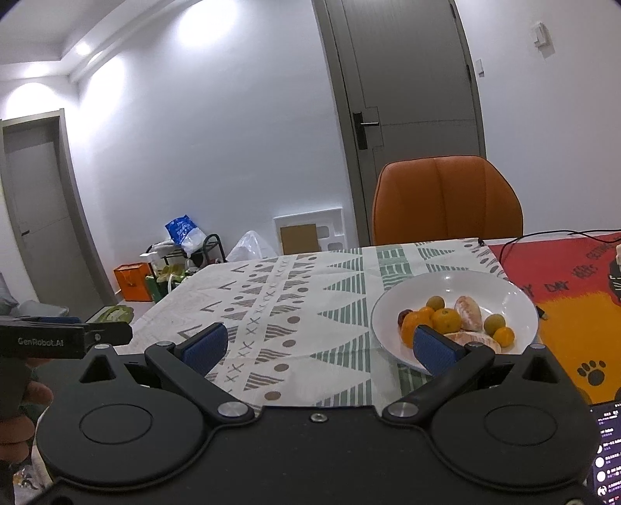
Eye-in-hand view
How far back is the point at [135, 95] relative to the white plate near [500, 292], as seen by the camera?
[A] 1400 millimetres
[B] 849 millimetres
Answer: [A]
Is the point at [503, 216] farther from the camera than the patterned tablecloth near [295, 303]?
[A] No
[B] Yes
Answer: [B]
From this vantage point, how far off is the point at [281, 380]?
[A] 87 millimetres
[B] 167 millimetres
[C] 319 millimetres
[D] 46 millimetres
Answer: [C]
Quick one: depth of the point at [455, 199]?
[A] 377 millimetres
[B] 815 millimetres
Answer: [B]
